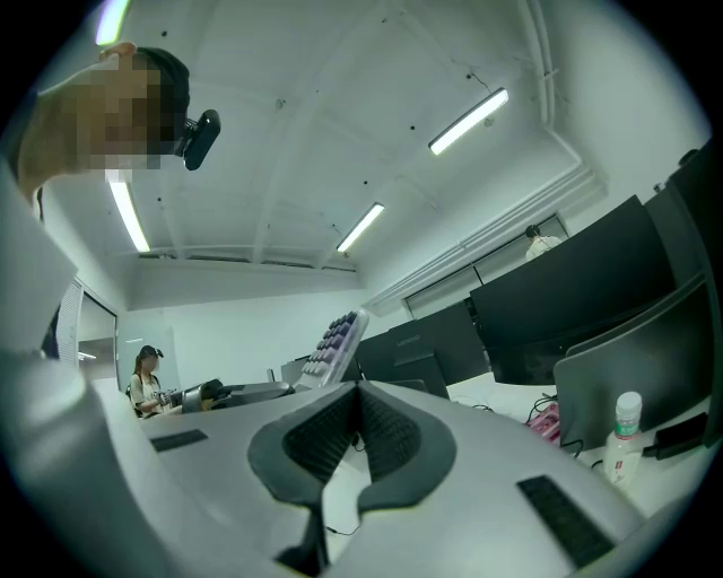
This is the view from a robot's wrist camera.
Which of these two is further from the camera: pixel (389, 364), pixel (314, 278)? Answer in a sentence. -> Pixel (314, 278) is further away.
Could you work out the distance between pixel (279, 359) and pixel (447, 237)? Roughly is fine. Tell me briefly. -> About 3.6 meters apart.
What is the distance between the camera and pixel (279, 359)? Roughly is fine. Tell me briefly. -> Estimated at 2.6 meters.
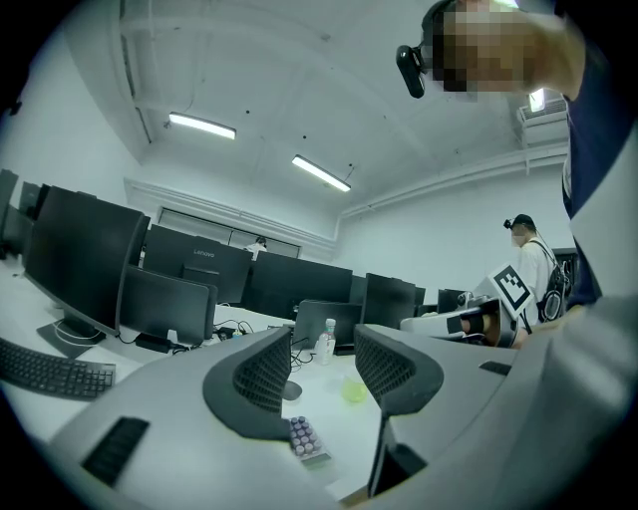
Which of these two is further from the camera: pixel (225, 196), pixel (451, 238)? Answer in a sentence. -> Pixel (225, 196) is further away.
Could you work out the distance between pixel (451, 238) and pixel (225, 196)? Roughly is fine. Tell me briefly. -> About 4.1 meters apart.
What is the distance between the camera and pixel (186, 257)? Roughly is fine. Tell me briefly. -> Estimated at 0.6 meters.
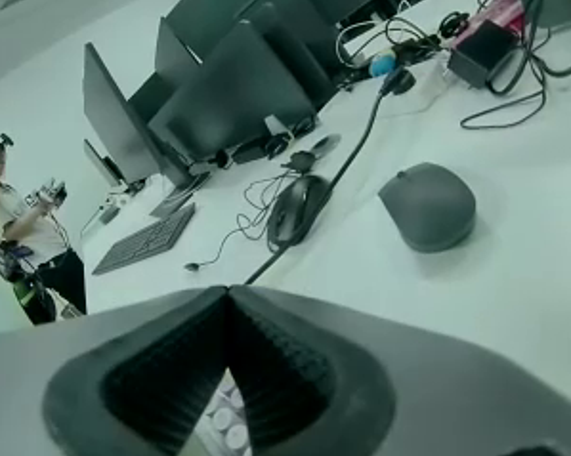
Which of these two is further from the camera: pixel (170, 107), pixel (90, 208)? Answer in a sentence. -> Pixel (90, 208) is further away.
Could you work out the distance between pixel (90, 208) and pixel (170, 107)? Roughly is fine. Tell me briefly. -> About 2.2 meters apart.
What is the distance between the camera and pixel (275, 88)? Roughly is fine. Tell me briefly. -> Estimated at 0.5 meters.
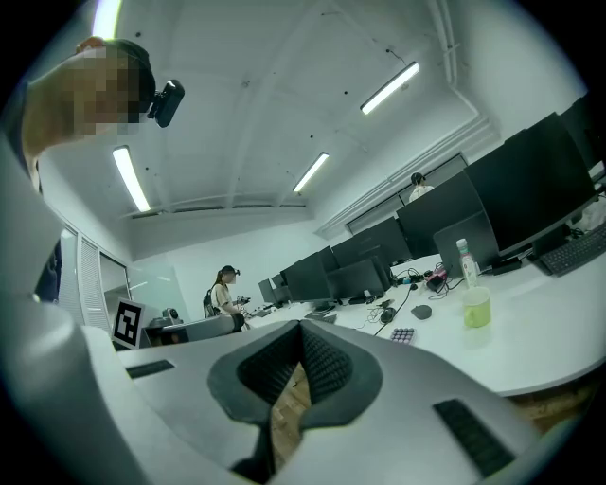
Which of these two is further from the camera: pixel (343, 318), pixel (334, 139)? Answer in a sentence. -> Pixel (334, 139) is further away.
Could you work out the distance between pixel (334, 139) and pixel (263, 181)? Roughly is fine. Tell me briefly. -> About 1.9 meters apart.
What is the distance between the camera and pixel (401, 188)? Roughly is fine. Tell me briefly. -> Estimated at 2.8 meters.
